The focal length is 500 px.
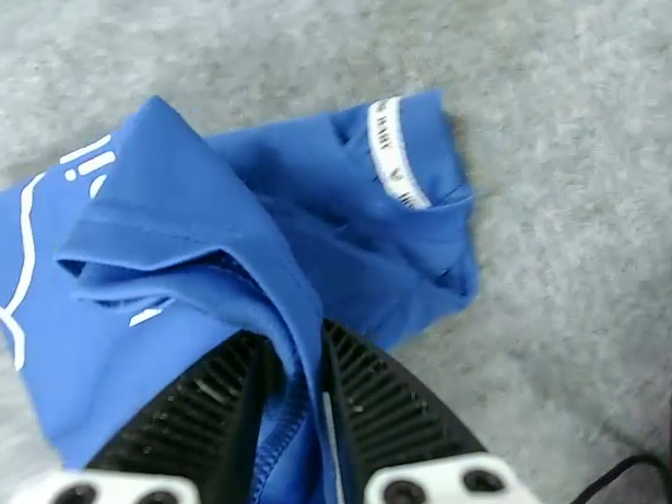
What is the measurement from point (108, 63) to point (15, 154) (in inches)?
2.21

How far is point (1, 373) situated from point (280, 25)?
0.20 metres

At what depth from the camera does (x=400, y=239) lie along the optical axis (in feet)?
0.66

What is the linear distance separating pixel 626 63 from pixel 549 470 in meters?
0.19

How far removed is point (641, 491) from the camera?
0.826 ft

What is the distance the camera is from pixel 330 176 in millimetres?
192

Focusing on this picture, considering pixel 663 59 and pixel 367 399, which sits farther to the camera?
pixel 663 59

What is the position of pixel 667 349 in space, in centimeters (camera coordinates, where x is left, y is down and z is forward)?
(-15.9, 4.7, 24.6)

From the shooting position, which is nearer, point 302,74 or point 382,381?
point 382,381

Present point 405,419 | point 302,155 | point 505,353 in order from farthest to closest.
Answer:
point 505,353
point 302,155
point 405,419

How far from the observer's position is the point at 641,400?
248mm

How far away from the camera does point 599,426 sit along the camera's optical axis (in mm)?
247

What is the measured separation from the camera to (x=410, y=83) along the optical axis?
0.22 m

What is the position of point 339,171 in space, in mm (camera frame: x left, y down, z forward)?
(-1, -31, 192)

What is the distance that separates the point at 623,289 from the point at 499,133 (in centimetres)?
9.5

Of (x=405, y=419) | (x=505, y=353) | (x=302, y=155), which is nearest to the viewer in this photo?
(x=405, y=419)

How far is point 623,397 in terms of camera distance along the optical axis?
0.25m

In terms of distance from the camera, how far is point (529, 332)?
0.24 m

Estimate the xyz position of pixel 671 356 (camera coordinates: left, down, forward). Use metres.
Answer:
(-0.161, 0.050, 0.247)

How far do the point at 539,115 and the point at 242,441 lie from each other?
19.8cm

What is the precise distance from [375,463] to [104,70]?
0.20 meters

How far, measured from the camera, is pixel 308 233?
0.19 metres

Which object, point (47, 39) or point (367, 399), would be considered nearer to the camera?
point (367, 399)
